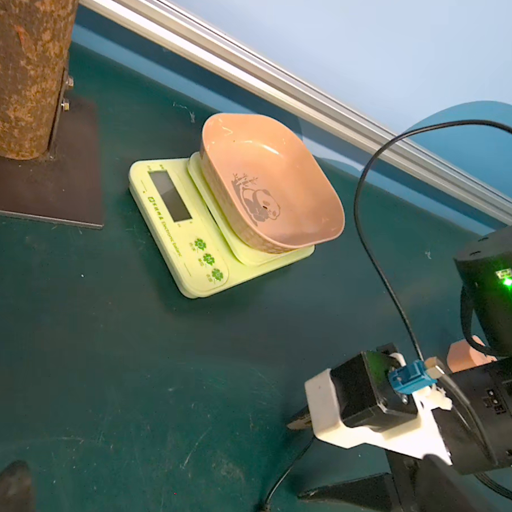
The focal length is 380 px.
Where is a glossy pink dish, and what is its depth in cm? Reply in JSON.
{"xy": [274, 192], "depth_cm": 37.2}
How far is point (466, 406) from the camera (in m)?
0.203
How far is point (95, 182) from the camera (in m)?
0.319
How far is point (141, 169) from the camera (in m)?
0.331
